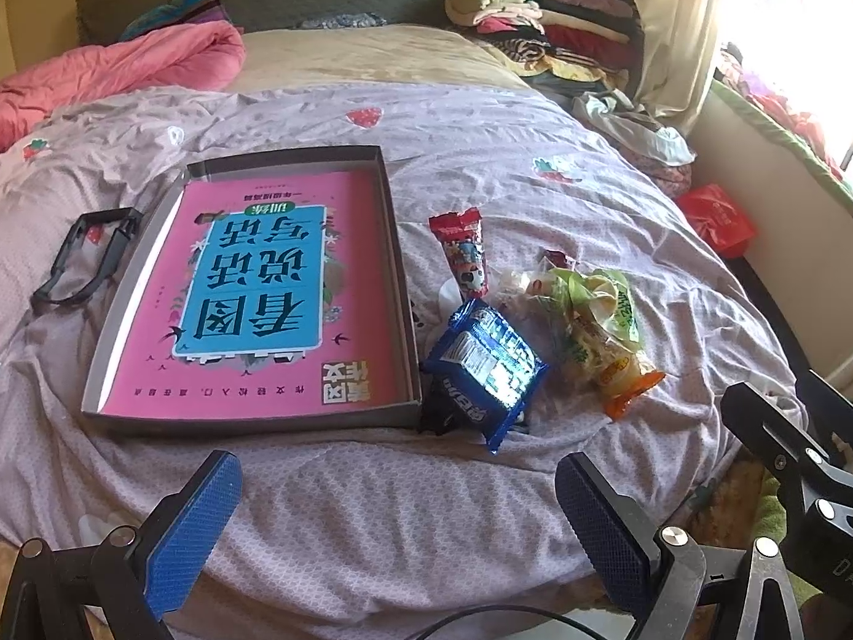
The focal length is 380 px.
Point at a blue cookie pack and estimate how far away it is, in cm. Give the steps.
Pixel: (483, 364)
Opposite edges: (447, 330), (521, 411)
Size in pixels = sqrt((521 - 447)**2 + (411 - 330)**2) = 110 px
Actual size ~ 6.6 cm
Distance from the camera = focal length * actual size / size in pixels = 380 * 6.6 / 110 = 22.8 cm
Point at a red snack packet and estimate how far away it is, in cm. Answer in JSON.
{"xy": [459, 231], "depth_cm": 25.3}
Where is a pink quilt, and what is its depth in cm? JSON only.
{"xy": [203, 56], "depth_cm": 63.6}
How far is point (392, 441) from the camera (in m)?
0.226
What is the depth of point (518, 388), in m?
0.215
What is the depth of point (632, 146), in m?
1.067
